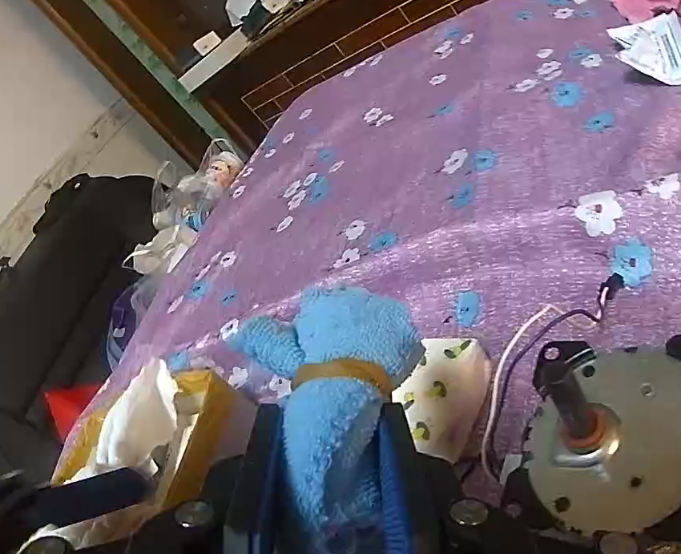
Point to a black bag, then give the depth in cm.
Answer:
[46,295], 117.5 cm

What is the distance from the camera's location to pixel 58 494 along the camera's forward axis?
0.17m

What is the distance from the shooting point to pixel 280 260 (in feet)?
1.40

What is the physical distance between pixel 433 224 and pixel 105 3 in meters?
1.62

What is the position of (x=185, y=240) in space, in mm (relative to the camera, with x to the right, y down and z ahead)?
(-391, -92, 1202)

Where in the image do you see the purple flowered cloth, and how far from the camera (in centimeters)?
[614,271], 20.5 centimeters

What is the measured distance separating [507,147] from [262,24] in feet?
3.69

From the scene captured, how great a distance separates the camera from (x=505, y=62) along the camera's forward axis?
0.42 meters

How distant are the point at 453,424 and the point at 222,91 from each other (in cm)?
143.5

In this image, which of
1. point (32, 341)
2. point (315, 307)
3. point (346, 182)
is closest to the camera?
point (315, 307)

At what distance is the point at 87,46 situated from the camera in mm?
1400

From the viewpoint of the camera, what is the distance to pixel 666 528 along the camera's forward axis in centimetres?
8.9

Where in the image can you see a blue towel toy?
(334, 391)

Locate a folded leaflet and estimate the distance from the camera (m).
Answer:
[658, 50], 0.273 m

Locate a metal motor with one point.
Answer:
[622,439]

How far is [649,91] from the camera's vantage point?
272mm

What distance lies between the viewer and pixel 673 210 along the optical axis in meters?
0.19

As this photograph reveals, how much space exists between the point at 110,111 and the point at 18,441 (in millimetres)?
1293

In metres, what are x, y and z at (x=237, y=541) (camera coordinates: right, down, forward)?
(-0.017, 0.044, 0.072)

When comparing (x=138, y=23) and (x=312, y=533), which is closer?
(x=312, y=533)

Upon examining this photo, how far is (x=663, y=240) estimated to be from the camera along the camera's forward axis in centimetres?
19.0

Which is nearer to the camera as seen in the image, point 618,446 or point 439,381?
point 618,446
